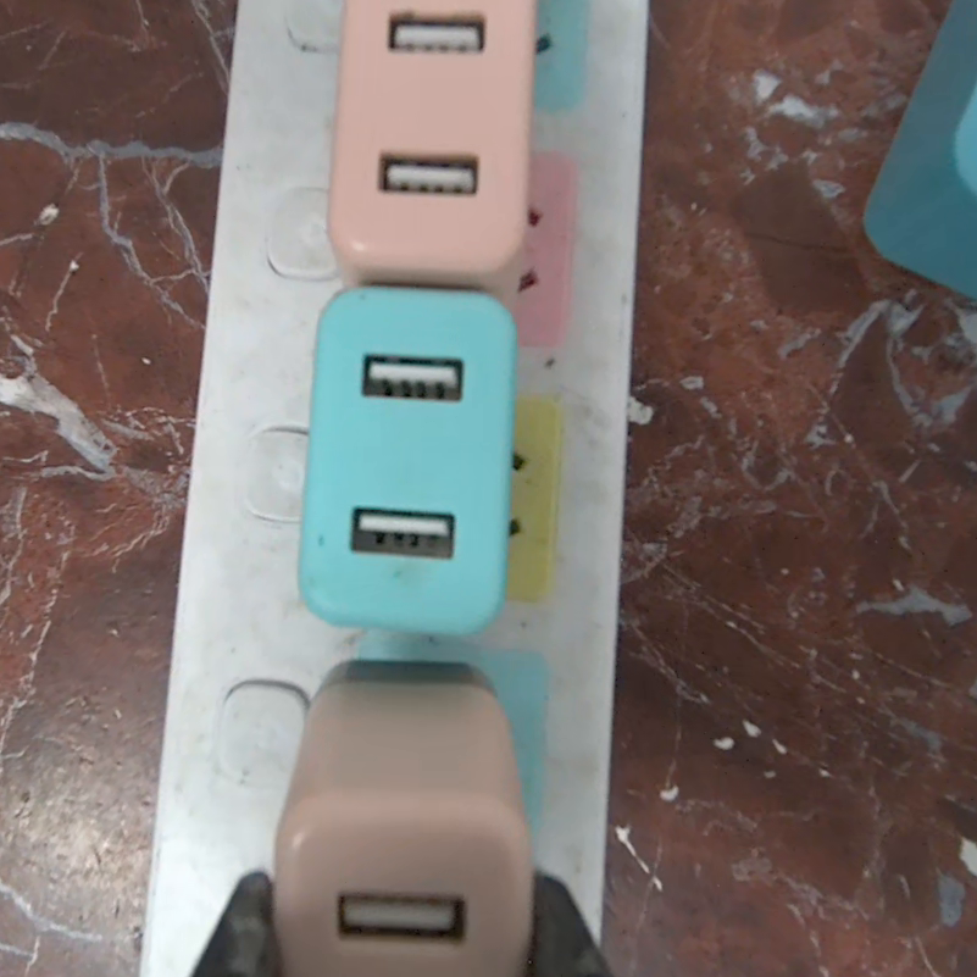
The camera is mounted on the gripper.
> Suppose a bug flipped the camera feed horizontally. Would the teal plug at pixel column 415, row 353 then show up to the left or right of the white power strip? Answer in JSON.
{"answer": "left"}
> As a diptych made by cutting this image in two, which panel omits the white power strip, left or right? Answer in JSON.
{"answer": "right"}
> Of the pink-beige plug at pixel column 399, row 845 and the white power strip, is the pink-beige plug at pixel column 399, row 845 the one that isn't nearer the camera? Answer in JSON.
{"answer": "no"}
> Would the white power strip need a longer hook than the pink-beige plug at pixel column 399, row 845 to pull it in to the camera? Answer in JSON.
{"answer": "yes"}
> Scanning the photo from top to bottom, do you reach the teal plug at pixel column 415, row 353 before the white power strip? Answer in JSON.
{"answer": "yes"}
